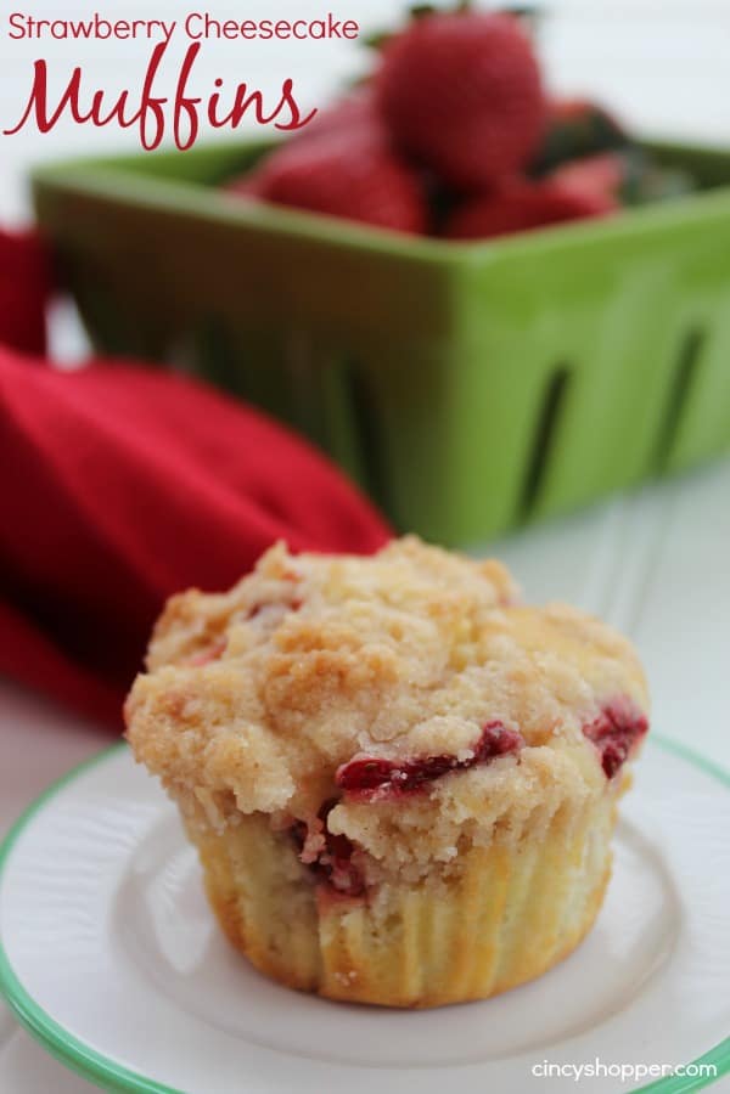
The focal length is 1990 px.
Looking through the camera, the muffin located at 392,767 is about 12.2 inches away.
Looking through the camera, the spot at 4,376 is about 15.2 inches away.
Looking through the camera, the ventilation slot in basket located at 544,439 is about 17.6 inches away.
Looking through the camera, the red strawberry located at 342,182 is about 17.6 inches away.
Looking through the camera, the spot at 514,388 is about 16.8 inches away.
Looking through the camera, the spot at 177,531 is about 15.3 inches away.
